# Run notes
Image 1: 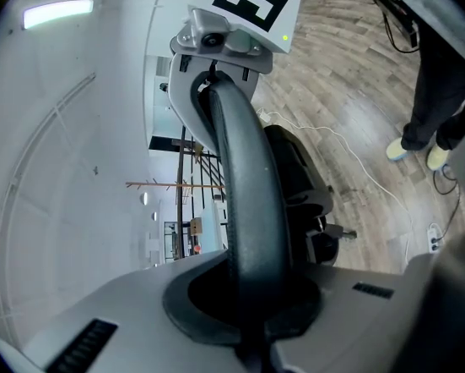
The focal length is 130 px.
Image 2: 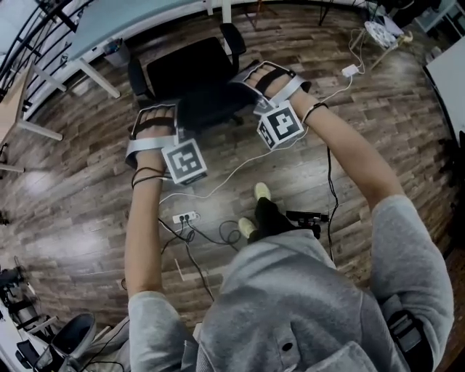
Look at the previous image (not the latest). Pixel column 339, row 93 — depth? 30 inches.
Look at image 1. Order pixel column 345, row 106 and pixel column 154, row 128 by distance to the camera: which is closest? Pixel column 345, row 106.
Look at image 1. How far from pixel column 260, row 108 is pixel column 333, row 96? 47 inches.
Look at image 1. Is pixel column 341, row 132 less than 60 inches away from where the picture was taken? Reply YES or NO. YES.
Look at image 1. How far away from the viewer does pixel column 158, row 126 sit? 204 inches.
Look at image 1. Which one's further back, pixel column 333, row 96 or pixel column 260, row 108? Pixel column 260, row 108.
